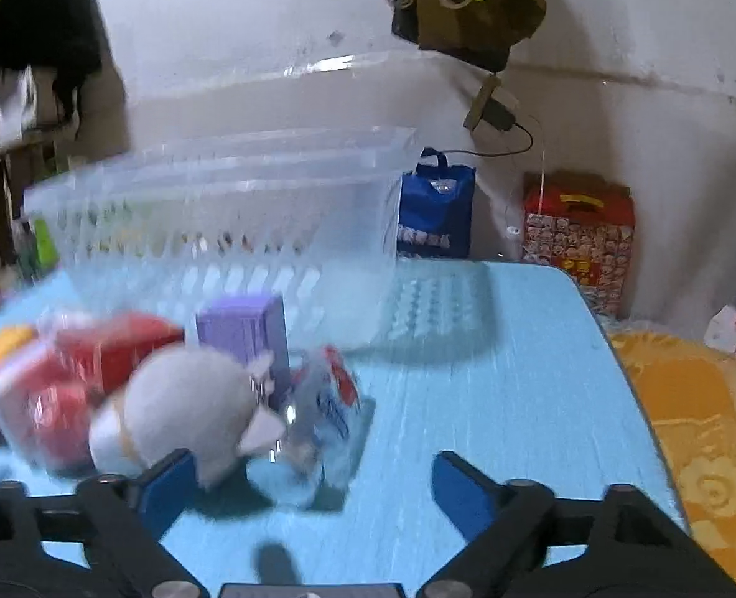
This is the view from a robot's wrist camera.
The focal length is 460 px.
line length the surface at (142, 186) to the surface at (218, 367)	126 millimetres.
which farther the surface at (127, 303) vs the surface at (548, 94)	The surface at (548, 94).
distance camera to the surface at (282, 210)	243 millimetres.
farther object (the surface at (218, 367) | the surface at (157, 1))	The surface at (157, 1).
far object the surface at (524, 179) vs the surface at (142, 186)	The surface at (524, 179).
